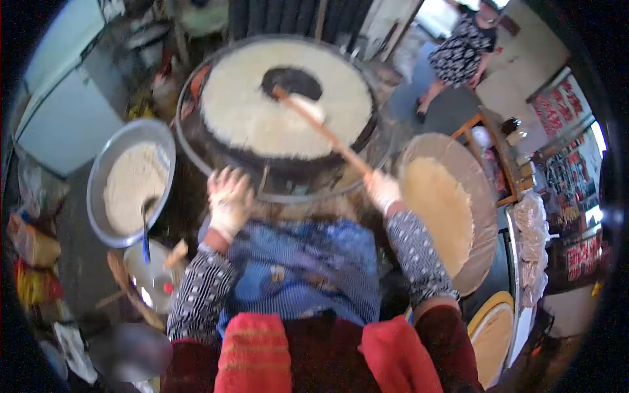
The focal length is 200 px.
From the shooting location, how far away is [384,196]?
18.96 inches

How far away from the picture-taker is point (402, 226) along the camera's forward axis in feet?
1.354

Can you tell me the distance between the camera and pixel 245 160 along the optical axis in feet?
1.731

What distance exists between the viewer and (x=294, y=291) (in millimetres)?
443

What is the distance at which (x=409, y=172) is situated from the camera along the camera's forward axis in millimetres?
948

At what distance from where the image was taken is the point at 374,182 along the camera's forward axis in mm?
507

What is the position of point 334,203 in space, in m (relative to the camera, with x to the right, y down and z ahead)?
(0.138, 0.049, 1.078)

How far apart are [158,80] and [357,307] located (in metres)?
1.449

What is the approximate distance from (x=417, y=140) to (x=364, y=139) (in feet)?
1.148

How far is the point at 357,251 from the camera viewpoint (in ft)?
1.962

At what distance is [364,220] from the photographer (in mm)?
1067

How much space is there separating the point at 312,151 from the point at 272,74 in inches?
12.85

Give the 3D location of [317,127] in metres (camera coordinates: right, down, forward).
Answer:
(0.025, -0.192, 0.556)

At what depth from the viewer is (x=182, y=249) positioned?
384 mm

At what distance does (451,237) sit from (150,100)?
6.229 feet

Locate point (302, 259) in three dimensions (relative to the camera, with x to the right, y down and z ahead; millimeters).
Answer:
(-16, 177, 534)

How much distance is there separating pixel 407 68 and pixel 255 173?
5.746 feet
